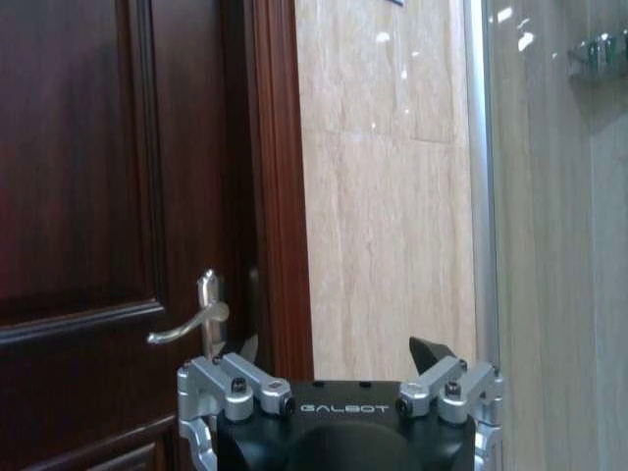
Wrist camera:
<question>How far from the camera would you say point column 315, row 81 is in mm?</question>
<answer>536 mm</answer>
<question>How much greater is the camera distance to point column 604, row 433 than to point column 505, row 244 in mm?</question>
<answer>413 mm</answer>
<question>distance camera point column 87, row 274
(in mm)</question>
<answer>453 mm</answer>
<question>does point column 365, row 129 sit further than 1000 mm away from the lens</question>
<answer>no</answer>
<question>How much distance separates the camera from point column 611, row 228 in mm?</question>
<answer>1202 mm</answer>
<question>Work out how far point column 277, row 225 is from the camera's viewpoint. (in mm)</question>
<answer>478 mm</answer>
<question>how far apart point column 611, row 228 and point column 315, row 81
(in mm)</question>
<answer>1317 mm</answer>
